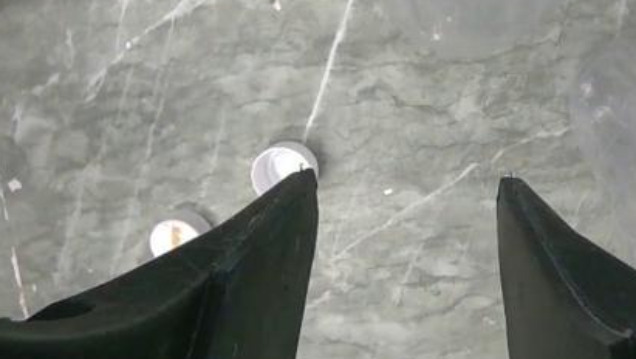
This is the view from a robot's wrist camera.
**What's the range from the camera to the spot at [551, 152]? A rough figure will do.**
Approximately 0.32 metres

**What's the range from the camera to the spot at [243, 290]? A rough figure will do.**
Approximately 0.10 metres

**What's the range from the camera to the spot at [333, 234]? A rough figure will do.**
Approximately 0.36 metres

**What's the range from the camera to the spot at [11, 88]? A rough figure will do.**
Approximately 0.37 metres

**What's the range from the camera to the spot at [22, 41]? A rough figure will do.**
Approximately 0.36 metres

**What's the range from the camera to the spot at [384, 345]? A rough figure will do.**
Approximately 0.37 metres

